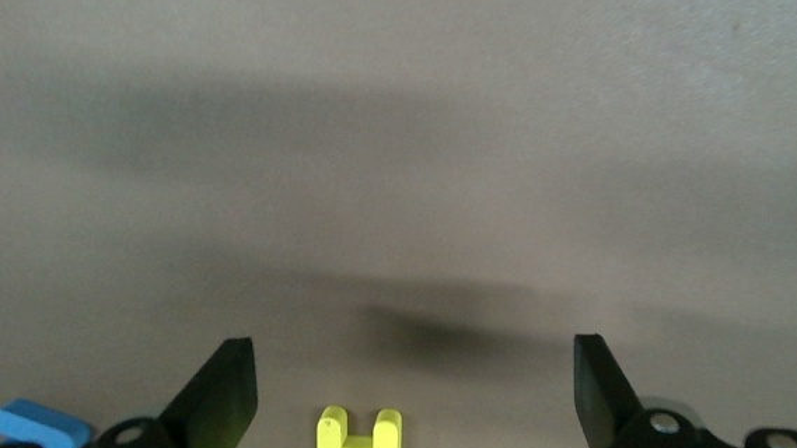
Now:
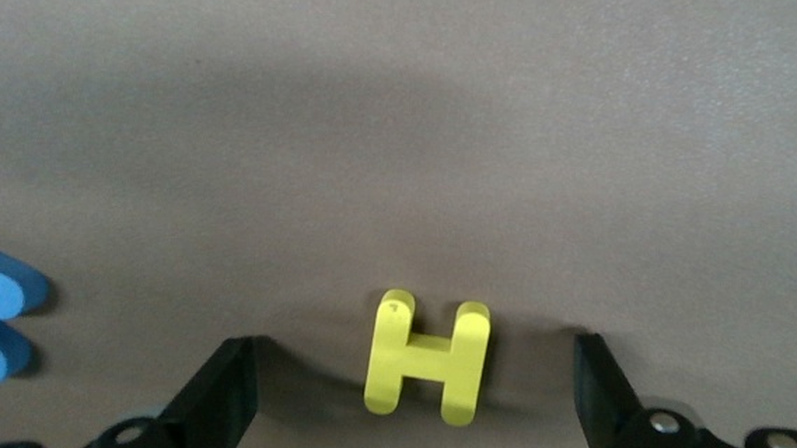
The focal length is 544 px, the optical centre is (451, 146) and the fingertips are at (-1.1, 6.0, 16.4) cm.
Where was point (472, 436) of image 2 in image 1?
out of view
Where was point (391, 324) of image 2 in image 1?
[328, 435]
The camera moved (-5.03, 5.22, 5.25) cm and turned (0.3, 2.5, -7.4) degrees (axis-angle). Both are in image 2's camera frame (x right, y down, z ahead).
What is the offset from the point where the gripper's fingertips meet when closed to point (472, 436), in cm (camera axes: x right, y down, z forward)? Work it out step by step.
Match in image 1: out of view, so can't triangulate
Depth ≈ 14.9 cm
Right of the camera = (x − centre x) × depth ÷ focal length = (472 − 451) × 14.9 ÷ 544 = 0.6 cm
Down from the camera = (y − centre y) × depth ÷ focal length = (436 − 146) × 14.9 ÷ 544 = 7.9 cm
From the fingertips = (right, down, depth) − fingertips = (0.6, 7.9, 14.9) − (-1.1, 6.0, 16.4) = (1.7, 1.9, -1.5) cm
If I closed now, would that point be between the fingertips? no
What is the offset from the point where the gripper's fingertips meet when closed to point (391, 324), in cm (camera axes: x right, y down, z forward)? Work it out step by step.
Match in image 1: (328, 435)
Lens distortion: small
With the camera's turn undone = (328, 435) rotated by (-0.3, -2.5, 7.4) degrees = (265, 422)
Parallax in x = 265 − 391 = -126 px
Pixels from centre = 265 − 451 = -186 px
Depth = (focal length × move right − pixels from centre × move ahead) ÷ parallax = (544 × (-5.03) − (-186) × 5.25) ÷ (-126) = (-2736.32 − (-976.5)) ÷ (-126) = -1759.82 ÷ (-126) = 14.0 cm
Right of the camera = (x − centre x) × depth ÷ focal length = (391 − 451) × 14.0 ÷ 544 = -1.5 cm
Down from the camera = (y − centre y) × depth ÷ focal length = (324 − 146) × 14.0 ÷ 544 = 4.6 cm
From the fingertips = (right, down, depth) − fingertips = (-1.5, 4.6, 14.0) − (-1.1, 6.0, 16.4) = (-0.4, -1.4, -2.4) cm
If I closed now, would that point be between the fingertips? maybe
